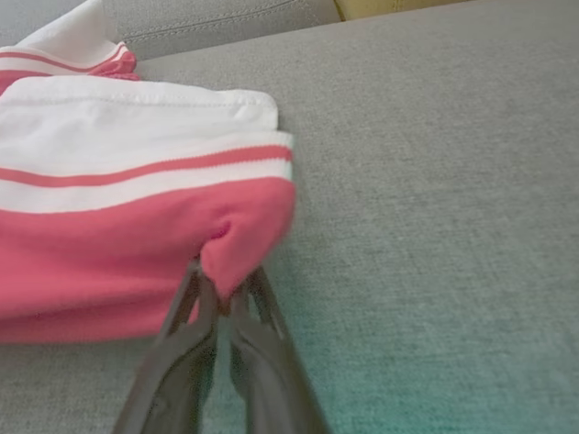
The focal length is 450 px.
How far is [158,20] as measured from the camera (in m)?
0.459

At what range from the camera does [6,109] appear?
17.6 cm

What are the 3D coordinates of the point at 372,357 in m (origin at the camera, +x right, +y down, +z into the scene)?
(0.021, 0.036, 0.120)

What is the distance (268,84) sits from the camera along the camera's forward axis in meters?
0.233

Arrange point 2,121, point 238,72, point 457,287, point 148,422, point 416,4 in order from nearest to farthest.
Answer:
1. point 148,422
2. point 457,287
3. point 2,121
4. point 238,72
5. point 416,4

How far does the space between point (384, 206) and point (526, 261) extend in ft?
0.143

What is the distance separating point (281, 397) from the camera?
2.58 inches

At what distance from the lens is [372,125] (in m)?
0.194

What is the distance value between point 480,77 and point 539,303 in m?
0.124

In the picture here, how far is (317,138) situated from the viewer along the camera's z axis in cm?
19.1

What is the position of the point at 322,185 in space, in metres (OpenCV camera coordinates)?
(0.011, -0.011, 0.168)

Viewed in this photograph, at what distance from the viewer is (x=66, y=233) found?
11.2 centimetres

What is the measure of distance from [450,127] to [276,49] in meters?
0.130

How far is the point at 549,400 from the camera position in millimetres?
112

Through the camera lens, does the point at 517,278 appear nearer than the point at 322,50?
Yes

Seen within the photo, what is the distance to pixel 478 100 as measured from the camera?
0.203 m

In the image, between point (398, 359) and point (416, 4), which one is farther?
point (416, 4)

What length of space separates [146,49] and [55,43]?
0.222m

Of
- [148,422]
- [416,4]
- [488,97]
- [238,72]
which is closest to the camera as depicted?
[148,422]

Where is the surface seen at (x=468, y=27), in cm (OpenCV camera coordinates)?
(9.7, -10.3, 26.6)

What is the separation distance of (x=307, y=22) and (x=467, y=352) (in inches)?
17.18

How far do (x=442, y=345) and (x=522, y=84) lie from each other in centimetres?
13.8

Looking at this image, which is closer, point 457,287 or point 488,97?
point 457,287
